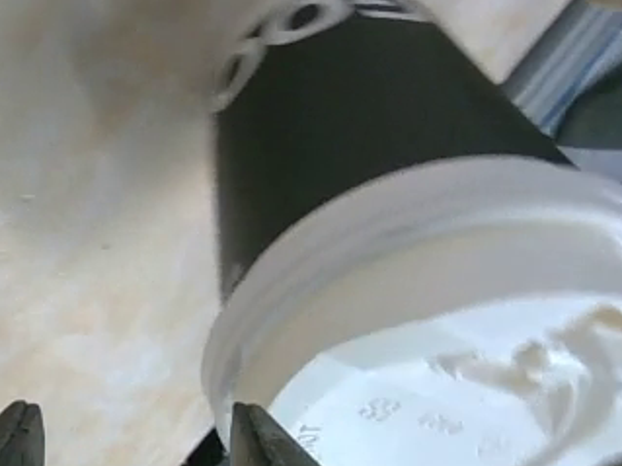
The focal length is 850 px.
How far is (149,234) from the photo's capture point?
0.24 meters

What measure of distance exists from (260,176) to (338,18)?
2.03 inches

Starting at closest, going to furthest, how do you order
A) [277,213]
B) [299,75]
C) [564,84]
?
[277,213], [299,75], [564,84]

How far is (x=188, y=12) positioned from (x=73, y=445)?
141 millimetres

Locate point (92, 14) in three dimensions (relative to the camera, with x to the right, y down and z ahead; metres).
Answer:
(-0.048, -0.048, 0.184)

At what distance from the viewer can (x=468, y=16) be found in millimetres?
386

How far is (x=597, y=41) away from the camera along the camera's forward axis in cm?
60.8

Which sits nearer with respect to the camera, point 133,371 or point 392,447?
point 392,447

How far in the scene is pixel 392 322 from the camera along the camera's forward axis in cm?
13.9

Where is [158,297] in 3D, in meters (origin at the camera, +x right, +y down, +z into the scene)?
(-0.049, 0.021, 0.268)

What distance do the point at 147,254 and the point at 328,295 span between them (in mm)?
118

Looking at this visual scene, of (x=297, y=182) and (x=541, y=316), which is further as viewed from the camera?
(x=297, y=182)

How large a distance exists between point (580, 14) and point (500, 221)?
0.44m

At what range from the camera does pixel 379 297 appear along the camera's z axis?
142mm

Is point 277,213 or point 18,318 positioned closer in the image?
point 277,213

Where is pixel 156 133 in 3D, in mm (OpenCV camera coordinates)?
(-42, -27, 226)

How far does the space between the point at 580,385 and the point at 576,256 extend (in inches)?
1.14

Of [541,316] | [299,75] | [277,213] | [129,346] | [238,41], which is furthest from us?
[129,346]

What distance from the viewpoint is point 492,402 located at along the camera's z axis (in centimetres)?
16.0

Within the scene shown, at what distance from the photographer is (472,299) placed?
0.455ft

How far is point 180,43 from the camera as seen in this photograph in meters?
0.22

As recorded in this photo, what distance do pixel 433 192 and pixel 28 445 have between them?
7.8 cm

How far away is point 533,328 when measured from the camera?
0.15 meters
